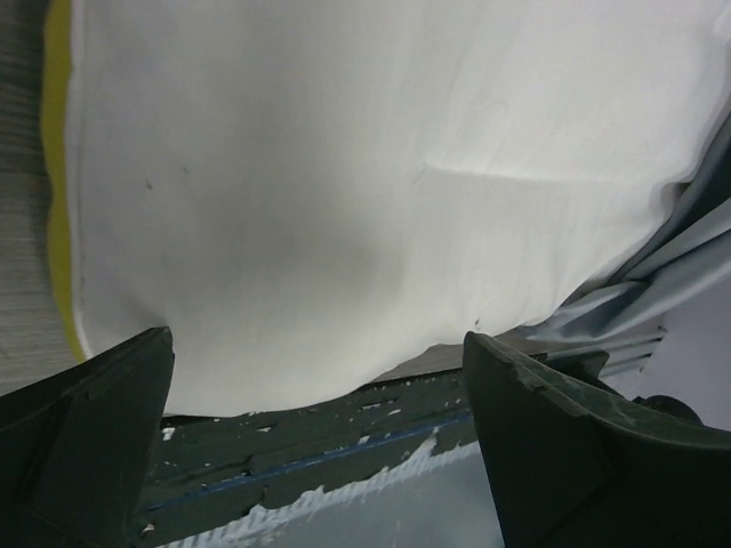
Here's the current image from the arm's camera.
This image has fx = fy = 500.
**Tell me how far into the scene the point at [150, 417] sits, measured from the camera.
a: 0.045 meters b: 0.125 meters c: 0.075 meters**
b

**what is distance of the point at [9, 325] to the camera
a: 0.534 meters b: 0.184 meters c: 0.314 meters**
b

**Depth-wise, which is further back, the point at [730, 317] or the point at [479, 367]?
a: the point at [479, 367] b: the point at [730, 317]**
b

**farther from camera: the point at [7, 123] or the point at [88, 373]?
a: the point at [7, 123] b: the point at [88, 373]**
a

